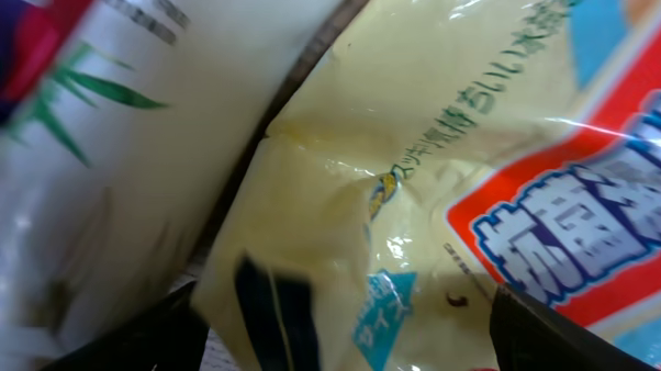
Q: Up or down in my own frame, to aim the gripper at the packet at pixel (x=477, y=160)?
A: up
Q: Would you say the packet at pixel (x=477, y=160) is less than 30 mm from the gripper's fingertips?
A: no
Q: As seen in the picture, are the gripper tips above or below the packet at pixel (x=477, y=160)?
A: below
